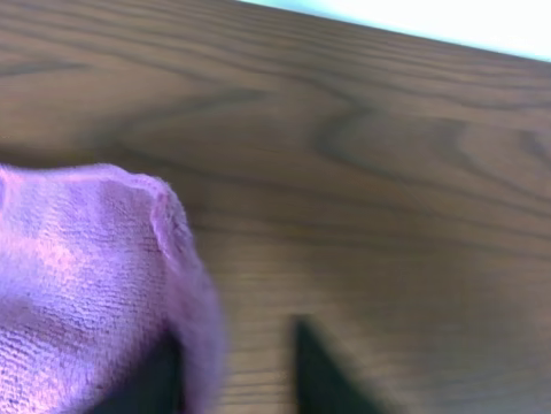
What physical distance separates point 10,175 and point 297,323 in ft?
0.570

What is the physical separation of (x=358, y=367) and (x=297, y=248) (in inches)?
3.06

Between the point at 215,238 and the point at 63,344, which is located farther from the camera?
the point at 215,238

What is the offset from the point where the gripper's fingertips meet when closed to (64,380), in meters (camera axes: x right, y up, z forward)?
(-0.089, -0.047, 0.070)

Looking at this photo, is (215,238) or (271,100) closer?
(215,238)

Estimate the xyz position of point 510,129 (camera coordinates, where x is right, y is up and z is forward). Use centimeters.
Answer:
(17.7, 5.9, 29.9)

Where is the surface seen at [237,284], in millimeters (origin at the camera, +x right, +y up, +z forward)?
(-22, -44, 211)

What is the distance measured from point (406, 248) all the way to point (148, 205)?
0.165 metres

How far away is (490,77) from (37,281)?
13.43 inches

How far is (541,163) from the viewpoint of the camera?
30.2 cm

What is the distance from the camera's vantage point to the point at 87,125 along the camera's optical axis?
0.202 meters

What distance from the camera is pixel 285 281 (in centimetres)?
22.1

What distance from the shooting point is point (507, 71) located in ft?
1.022

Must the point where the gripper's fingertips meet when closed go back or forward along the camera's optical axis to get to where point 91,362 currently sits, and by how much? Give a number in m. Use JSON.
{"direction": "forward", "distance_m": 0.076}

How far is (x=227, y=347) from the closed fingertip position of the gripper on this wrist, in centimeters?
11.8

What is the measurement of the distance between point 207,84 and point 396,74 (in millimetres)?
139

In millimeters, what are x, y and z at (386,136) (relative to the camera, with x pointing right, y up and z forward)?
(75, 48, 263)

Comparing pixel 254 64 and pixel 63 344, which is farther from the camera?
pixel 254 64

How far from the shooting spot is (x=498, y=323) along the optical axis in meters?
0.261

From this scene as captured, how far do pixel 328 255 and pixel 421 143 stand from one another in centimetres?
10.9

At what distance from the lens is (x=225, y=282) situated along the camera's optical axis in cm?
20.9

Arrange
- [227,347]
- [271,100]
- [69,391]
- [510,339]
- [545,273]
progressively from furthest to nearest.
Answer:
[545,273]
[510,339]
[271,100]
[227,347]
[69,391]

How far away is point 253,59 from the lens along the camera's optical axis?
243 millimetres

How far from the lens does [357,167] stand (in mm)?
251

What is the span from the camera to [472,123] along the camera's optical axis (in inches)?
11.37

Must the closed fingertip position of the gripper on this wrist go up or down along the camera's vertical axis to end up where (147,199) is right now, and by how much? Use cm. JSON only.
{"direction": "up", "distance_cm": 3.8}

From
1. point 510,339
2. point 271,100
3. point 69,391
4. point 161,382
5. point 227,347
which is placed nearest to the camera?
point 161,382
